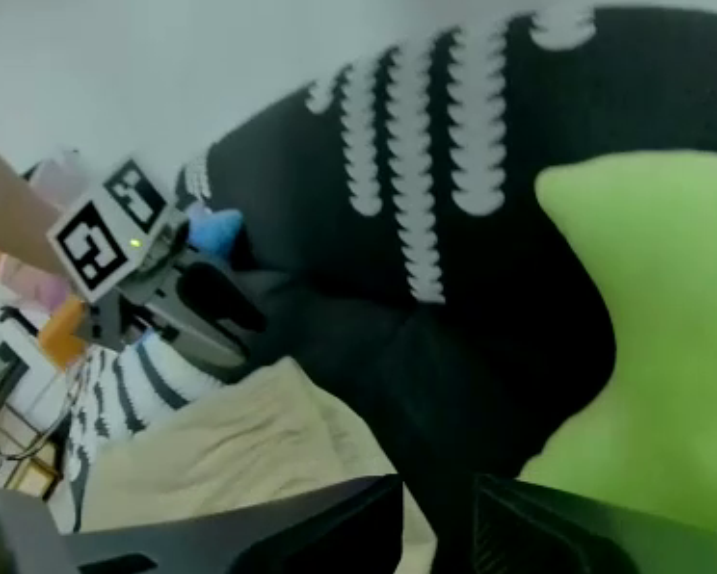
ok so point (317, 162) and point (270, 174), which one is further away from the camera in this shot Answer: point (270, 174)
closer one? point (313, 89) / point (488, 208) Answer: point (488, 208)
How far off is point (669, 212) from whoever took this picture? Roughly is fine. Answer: approx. 7 centimeters
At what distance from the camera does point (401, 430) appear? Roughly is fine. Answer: approx. 21 centimeters
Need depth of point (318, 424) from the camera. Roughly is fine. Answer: approx. 24 centimeters
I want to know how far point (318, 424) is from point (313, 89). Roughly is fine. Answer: approx. 36 centimeters
